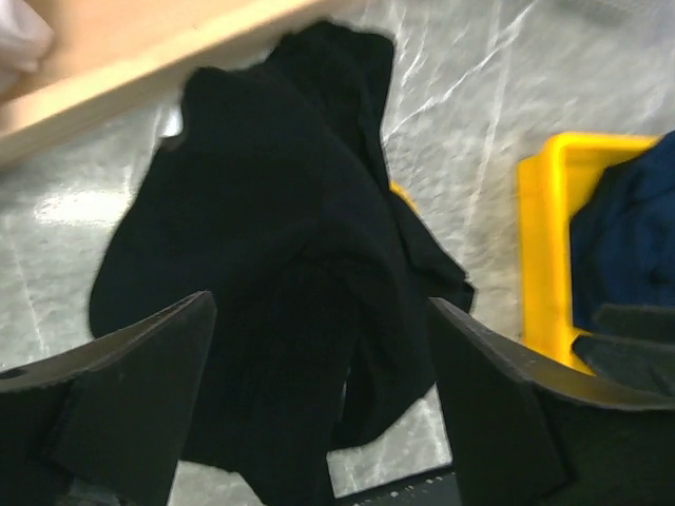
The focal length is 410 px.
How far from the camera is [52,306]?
0.29 meters

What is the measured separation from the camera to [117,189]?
0.30m

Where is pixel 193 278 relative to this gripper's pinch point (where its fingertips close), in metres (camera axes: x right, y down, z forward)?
(-0.071, -0.005, 0.072)

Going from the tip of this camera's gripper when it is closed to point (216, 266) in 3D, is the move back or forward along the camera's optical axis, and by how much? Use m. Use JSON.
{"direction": "forward", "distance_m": 0.075}

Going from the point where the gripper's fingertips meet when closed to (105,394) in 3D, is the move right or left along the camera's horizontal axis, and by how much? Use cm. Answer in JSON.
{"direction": "left", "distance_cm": 3.9}

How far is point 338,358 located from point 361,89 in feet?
0.69

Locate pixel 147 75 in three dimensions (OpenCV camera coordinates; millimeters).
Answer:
(-121, -116, 263)

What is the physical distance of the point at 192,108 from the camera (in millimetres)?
226

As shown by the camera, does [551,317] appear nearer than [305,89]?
No

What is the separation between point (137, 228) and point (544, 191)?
343 mm

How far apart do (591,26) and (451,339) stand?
515 mm

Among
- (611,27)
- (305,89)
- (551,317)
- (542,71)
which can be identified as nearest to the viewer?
(305,89)

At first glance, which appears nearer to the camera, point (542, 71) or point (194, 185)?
point (194, 185)

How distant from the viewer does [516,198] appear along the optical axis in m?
0.42

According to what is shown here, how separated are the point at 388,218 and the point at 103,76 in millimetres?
199

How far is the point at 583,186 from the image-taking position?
45.3 centimetres

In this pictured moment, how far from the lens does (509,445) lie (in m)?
0.08

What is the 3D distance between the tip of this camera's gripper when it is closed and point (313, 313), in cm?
11.2

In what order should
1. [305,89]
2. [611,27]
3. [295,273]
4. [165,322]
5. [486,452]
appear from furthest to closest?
1. [611,27]
2. [305,89]
3. [295,273]
4. [165,322]
5. [486,452]

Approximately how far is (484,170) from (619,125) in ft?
0.68

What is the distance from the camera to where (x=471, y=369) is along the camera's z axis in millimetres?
98

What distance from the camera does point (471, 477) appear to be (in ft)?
0.32

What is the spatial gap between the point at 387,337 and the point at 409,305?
0.03 metres

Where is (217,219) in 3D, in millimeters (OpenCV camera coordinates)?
(-64, -19, 224)

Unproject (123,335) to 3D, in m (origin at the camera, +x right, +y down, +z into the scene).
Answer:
(-0.051, 0.019, 0.098)

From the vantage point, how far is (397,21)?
0.38 metres

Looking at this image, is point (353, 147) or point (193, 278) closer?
point (193, 278)
